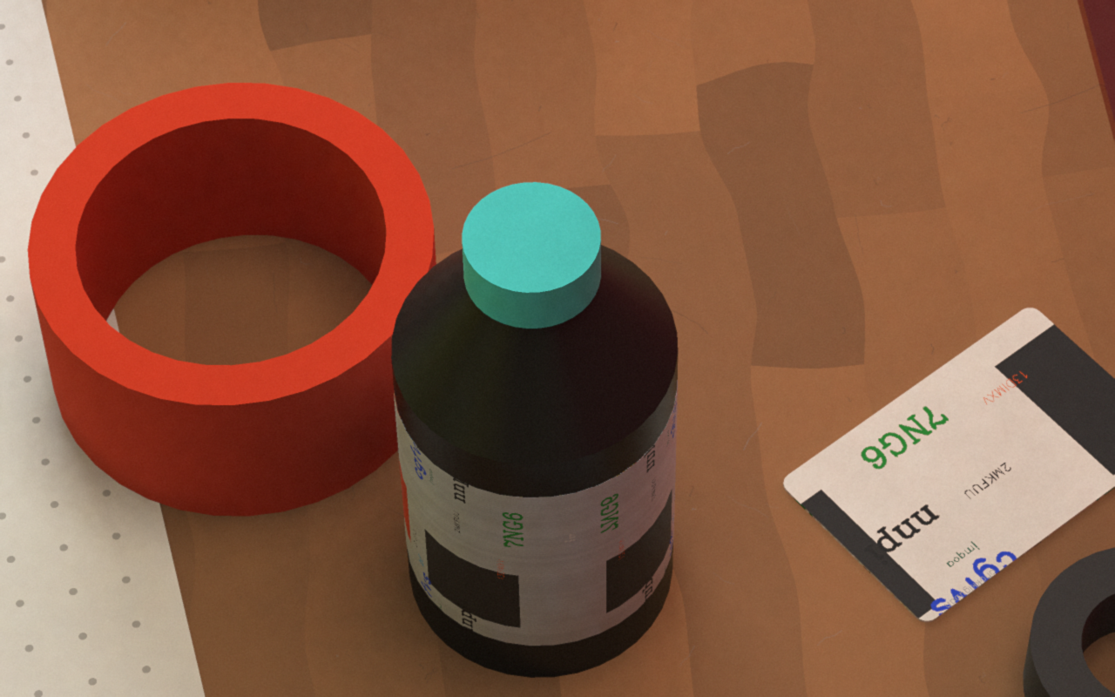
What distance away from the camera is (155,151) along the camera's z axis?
0.924 m

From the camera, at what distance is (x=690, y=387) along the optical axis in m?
0.933

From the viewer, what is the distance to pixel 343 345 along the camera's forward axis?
2.893 ft

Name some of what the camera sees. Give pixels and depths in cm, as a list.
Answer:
- bottle [537,439]: 80.8 cm

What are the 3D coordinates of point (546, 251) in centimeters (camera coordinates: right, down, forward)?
(-0.2, -2.1, 79.3)

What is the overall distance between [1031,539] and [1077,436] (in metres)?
0.033

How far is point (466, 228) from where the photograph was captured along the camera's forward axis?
0.797 m

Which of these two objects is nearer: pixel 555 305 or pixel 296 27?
pixel 555 305

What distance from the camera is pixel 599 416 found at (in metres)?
0.809

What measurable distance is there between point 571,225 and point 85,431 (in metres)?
0.171

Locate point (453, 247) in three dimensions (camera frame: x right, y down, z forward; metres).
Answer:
(-0.027, -0.026, 0.959)

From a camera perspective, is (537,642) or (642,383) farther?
(537,642)

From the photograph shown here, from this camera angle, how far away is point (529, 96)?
38.93 inches

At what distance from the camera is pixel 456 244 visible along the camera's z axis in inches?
37.80

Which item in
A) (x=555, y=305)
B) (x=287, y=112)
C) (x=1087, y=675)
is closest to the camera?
(x=555, y=305)

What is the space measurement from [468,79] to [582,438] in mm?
207

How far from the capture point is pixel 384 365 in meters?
0.890

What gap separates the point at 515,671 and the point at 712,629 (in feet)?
0.161
